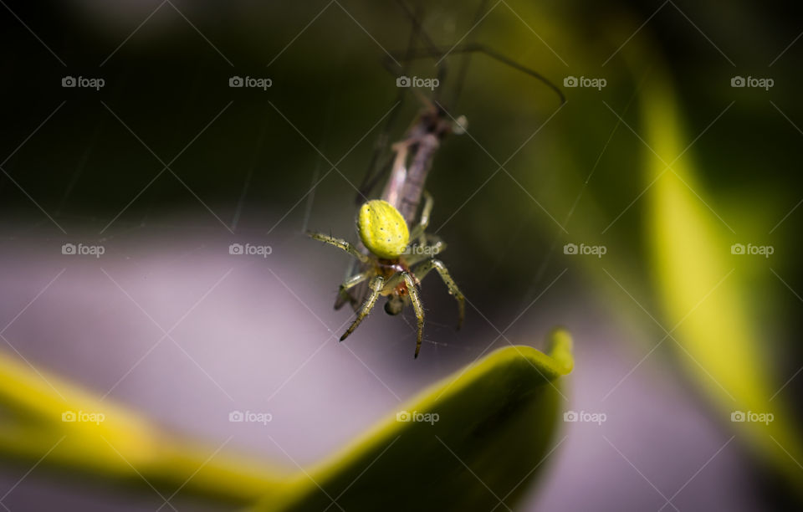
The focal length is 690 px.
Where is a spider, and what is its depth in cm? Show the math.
Position in the image: (394, 262)
Edge pixels: (362, 205), (417, 355)
Size in pixels = √((417 - 362)² + (355 - 205)²) = 160 px
True size ≈ 1.3 cm
Distance = focal length · true size / size in pixels = 690 · 1.3 / 160 = 5.6 cm
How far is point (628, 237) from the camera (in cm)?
5.1
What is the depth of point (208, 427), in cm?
4.6
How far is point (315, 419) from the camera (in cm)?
4.7
